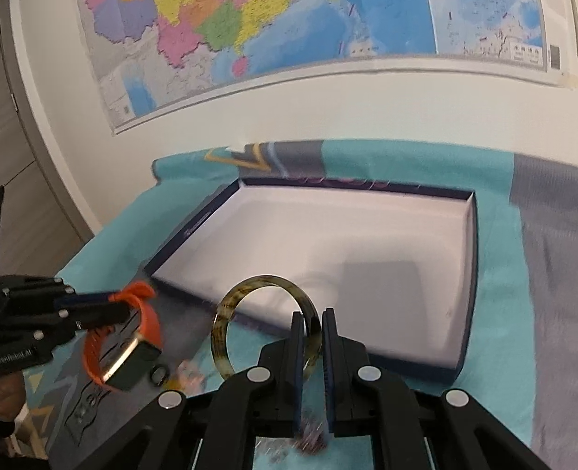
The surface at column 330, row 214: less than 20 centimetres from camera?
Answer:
No.
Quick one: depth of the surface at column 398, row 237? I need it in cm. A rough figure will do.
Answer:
Approx. 25 centimetres.
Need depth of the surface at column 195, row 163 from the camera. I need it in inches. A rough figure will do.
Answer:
Approx. 21 inches.
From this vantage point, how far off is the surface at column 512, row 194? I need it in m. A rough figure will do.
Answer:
Approx. 0.26 metres.
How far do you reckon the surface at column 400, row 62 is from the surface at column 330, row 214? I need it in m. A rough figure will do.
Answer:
Approx. 0.20 metres.
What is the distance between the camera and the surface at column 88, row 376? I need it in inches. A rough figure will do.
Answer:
Approx. 8 inches.
